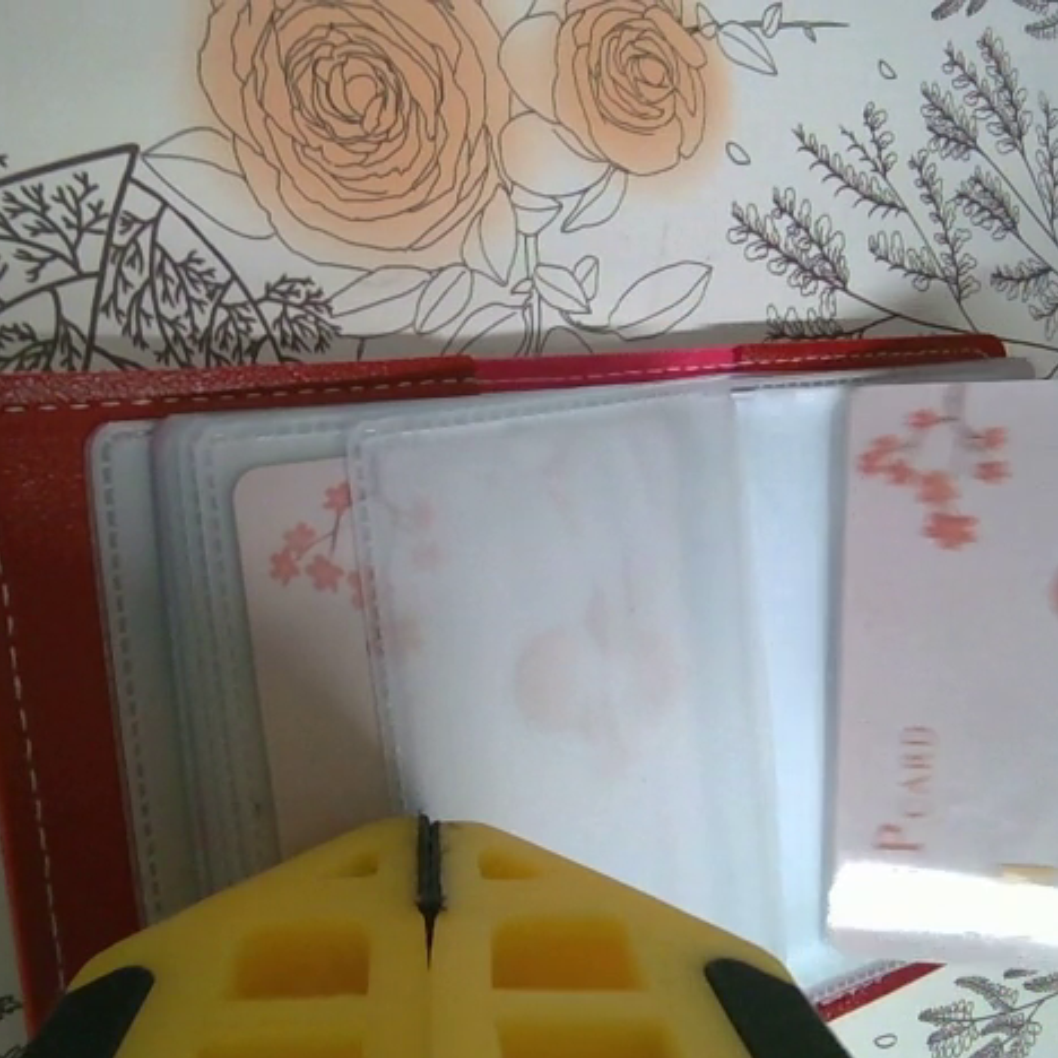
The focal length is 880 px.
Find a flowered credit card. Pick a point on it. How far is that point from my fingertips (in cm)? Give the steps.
Where the fingertips would meet: pixel (426, 866), depth ~ 9.4 cm
Flowered credit card: pixel (980, 656), depth ~ 11.4 cm
Ahead = object depth - fingertip depth = 11.4 - 9.4 = 2.0 cm
Right of the fingertips ~ 7.3 cm
Down from the fingertips ~ -2.0 cm
Distance = sqrt(ahead**2 + right**2 + down**2) = sqrt(2.0**2 + 7.3**2 + (-2.0)**2) = 7.8 cm
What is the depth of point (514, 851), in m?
0.082
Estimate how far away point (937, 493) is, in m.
0.115
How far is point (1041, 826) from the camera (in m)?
0.114
